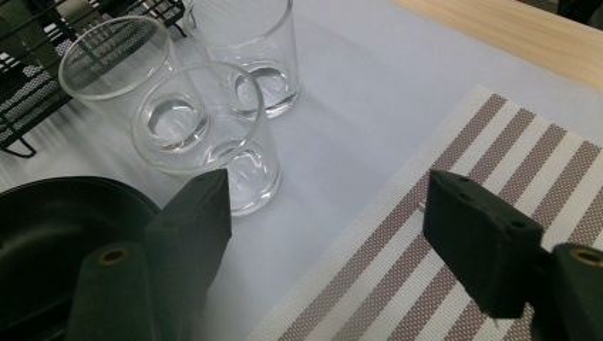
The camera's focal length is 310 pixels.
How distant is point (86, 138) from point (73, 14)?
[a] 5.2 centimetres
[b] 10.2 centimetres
[b] 10.2 centimetres
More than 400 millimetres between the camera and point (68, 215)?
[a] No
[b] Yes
[a] No
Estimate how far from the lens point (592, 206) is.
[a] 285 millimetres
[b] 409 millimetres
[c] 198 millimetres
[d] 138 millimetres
[c] 198 millimetres
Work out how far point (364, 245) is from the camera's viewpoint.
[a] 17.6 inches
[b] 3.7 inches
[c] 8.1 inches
[c] 8.1 inches
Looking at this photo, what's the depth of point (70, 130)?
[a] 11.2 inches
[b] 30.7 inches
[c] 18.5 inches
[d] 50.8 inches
[a] 11.2 inches
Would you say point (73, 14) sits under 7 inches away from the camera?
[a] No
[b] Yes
[a] No
